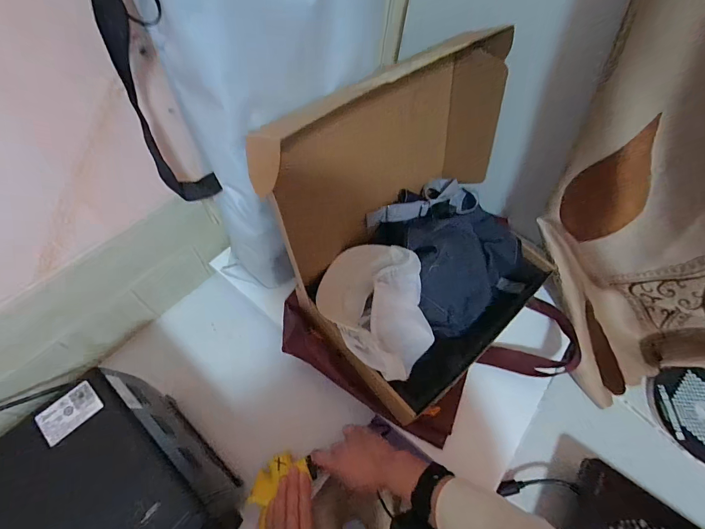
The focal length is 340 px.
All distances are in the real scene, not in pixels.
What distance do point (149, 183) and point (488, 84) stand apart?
484 millimetres

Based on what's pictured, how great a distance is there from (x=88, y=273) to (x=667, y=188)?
781 millimetres

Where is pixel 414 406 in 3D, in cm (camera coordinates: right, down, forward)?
(8.4, 18.9, 46.0)

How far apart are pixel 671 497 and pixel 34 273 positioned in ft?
3.306

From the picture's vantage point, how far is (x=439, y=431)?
51.4 centimetres

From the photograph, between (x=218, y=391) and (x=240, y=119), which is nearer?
(x=240, y=119)

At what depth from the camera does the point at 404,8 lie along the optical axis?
0.593 metres

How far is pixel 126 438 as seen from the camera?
0.384 m

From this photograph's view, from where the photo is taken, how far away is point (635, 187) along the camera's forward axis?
1.525 feet

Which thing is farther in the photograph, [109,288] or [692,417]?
[692,417]

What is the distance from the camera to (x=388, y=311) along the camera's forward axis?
530 mm

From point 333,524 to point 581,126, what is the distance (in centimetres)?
117.5

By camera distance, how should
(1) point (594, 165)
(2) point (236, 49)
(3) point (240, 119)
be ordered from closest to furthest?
(2) point (236, 49), (3) point (240, 119), (1) point (594, 165)

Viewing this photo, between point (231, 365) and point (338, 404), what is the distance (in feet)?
0.685

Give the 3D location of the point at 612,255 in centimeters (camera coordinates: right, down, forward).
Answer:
(44.4, -1.6, 58.8)

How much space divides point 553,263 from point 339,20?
1.666 ft

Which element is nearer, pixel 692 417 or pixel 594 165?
pixel 594 165

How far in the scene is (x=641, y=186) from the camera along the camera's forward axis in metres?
0.459

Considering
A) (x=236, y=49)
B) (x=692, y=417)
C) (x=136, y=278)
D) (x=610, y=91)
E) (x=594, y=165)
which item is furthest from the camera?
(x=692, y=417)

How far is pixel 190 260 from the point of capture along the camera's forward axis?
61.1 centimetres

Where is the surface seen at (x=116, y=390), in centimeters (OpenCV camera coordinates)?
(-27.5, 14.7, 40.1)

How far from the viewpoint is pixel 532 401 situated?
0.555 m

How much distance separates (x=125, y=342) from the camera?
0.609m
